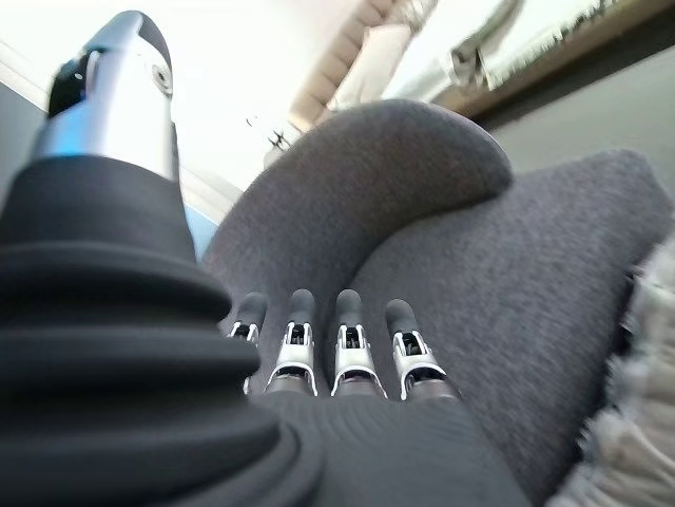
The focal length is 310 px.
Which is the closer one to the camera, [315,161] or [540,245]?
[540,245]

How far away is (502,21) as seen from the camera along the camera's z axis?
3.572ft

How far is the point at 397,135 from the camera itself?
644mm

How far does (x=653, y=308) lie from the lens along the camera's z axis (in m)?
0.331

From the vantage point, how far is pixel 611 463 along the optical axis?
294 millimetres

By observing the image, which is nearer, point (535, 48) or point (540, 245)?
point (540, 245)

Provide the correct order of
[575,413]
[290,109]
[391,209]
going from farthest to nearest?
[290,109], [391,209], [575,413]

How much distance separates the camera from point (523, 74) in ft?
3.790

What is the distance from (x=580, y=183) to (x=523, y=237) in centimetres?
10.3

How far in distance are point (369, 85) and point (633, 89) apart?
1371 mm

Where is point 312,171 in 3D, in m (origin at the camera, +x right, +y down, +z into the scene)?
(0.009, -0.225, 0.817)

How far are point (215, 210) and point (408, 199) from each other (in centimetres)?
143.1

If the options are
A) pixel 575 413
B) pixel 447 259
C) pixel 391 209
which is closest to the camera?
pixel 575 413

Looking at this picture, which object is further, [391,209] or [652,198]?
[391,209]

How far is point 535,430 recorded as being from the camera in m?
0.343

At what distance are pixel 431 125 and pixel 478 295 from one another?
327 mm

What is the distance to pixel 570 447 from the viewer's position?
0.336 m

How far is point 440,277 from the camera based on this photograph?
559mm

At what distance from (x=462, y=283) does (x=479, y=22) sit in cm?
112.4

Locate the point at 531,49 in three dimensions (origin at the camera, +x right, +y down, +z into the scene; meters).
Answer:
(0.758, -0.712, 1.049)

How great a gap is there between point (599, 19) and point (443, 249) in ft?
3.111

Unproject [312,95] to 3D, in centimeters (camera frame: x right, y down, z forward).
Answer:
(2.5, -113.8, 219.3)

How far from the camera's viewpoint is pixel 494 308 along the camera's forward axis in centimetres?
43.3
